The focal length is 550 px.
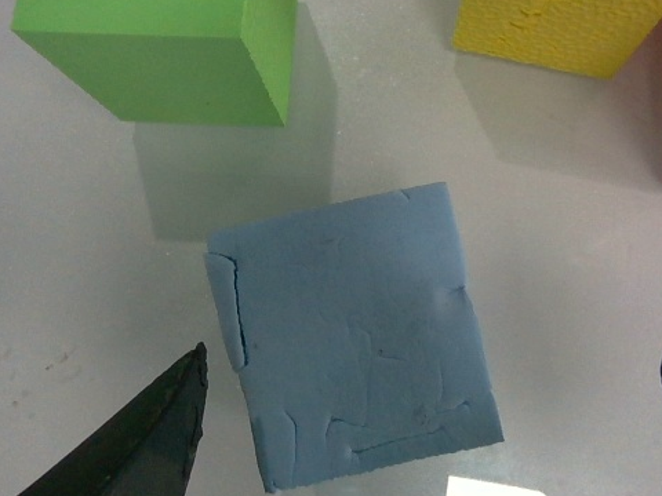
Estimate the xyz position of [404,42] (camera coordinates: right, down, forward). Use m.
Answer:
(0.029, -0.081, 0.211)

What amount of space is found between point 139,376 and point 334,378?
10.2cm

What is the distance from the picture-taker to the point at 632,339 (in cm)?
18.5

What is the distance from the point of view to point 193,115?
0.645 feet

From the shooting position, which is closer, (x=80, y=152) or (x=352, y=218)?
(x=352, y=218)

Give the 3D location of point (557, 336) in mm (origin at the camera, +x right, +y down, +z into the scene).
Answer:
(79, 31, 188)

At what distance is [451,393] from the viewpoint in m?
0.121

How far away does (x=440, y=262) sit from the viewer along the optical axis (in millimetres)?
127

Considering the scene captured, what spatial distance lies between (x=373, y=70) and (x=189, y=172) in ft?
0.263

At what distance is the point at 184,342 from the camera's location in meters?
0.199

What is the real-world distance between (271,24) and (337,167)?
56 mm

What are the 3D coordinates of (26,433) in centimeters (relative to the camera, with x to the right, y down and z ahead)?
(-10.5, 6.4, 19.8)

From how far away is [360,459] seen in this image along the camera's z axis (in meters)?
0.120

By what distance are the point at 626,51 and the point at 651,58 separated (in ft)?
0.111

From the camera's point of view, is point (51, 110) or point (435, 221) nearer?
point (435, 221)

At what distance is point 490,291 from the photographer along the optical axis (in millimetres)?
192

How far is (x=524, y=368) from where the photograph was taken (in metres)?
0.187

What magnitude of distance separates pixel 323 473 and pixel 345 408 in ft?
0.047

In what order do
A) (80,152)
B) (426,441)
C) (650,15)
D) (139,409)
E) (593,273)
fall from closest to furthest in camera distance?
(139,409), (426,441), (650,15), (593,273), (80,152)

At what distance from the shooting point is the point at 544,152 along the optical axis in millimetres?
199

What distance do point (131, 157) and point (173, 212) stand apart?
2.8 centimetres

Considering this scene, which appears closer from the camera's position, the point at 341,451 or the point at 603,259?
the point at 341,451

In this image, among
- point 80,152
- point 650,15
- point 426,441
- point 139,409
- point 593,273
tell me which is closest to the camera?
point 139,409
